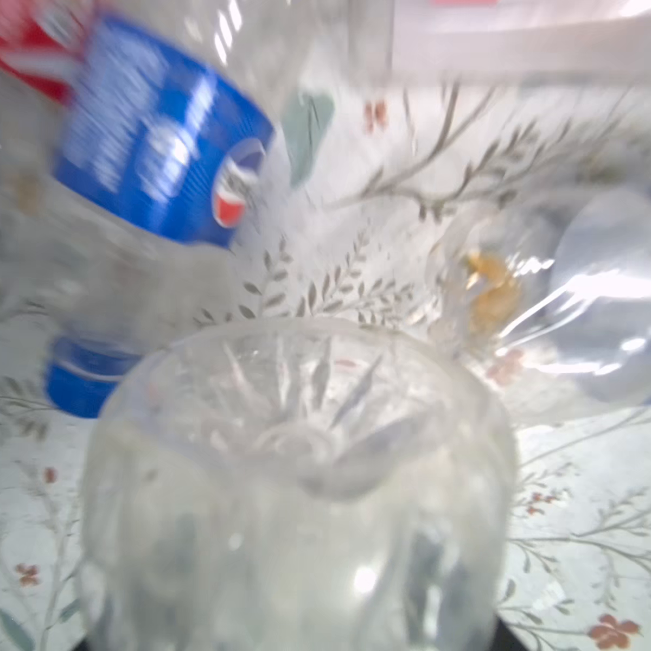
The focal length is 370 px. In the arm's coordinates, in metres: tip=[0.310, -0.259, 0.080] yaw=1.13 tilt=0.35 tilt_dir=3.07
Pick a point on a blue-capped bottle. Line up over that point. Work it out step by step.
Blue-capped bottle: pixel (186, 82)
Going straight down, the gripper lands at: (313, 429)
Gap right in the picture ~ -0.028 m
Gap up in the picture ~ 0.106 m
Picture right, in the arm's axes = (cos(yaw), sin(yaw)) = (cos(1.13), sin(1.13)) = (0.427, 0.904)
Picture up, in the arm's axes = (-sin(yaw), cos(yaw)) = (-0.904, 0.427)
Move = gap right * picture right + gap up * picture up = -0.028 * (0.427, 0.904) + 0.106 * (-0.904, 0.427) = (-0.108, 0.020) m
Target = tip + move = (0.310, -0.259) + (-0.108, 0.020) = (0.202, -0.239) m
Distance to move = sqrt((-0.108)**2 + 0.020**2) = 0.110 m
Lined up before moving (within 0.02 m)? 0.110 >= 0.02, so no
